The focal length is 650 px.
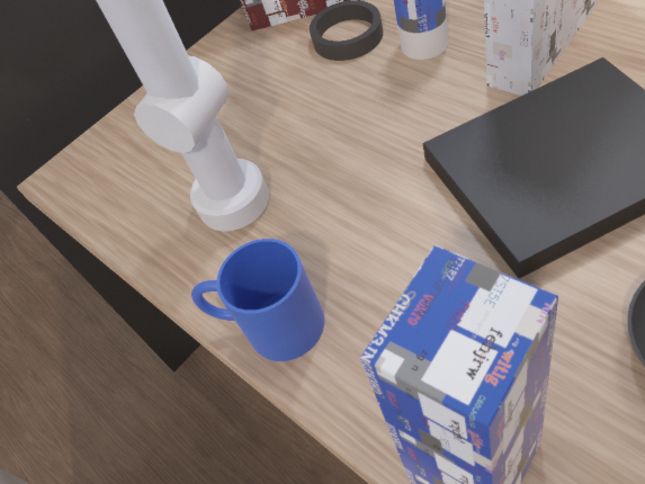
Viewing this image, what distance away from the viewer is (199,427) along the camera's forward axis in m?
1.286

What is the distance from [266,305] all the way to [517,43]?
1.227 feet

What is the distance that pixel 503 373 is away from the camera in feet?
1.010

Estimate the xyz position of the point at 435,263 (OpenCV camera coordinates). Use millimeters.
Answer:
(61, 12, 351)

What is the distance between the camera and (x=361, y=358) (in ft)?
1.081

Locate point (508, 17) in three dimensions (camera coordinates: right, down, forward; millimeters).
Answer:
(189, -229, 643)

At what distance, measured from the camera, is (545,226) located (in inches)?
22.76

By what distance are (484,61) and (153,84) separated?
0.408 meters

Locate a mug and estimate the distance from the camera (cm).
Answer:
(260,287), 61.1 cm

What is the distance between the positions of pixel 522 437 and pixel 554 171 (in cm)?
29.8

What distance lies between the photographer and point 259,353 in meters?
0.599

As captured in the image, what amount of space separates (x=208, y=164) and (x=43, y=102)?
38.5 centimetres

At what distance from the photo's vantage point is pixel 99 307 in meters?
1.515

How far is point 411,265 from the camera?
2.032 feet

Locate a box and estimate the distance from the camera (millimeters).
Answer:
(570,163), 612 millimeters

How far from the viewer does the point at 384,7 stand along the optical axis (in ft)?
2.850
